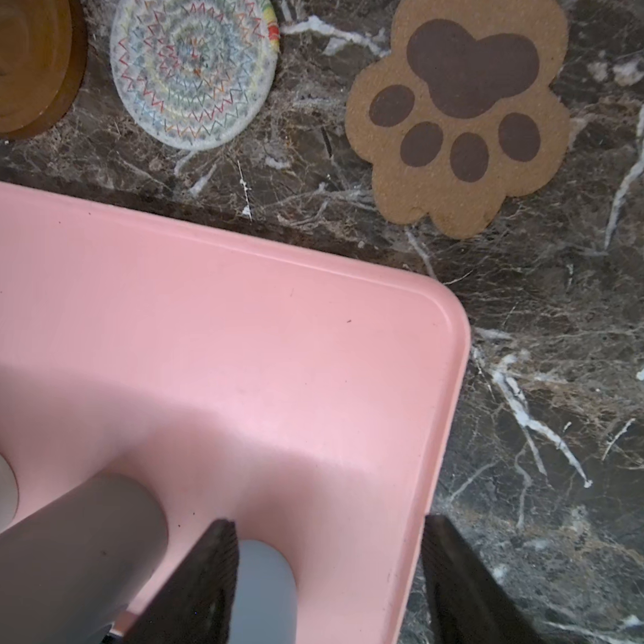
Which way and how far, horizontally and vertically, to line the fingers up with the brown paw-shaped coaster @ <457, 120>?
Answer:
right by 2.6 inches and up by 3.6 inches
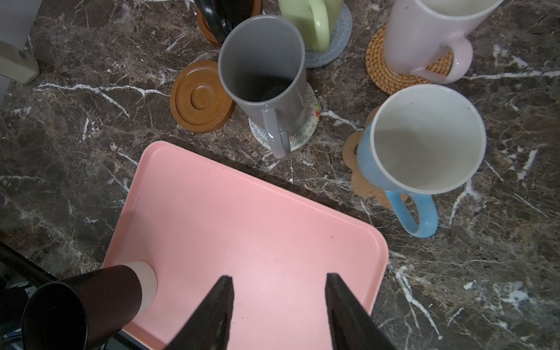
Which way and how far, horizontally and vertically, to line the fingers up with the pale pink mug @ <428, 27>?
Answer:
right by 5.2 inches and up by 4.7 inches
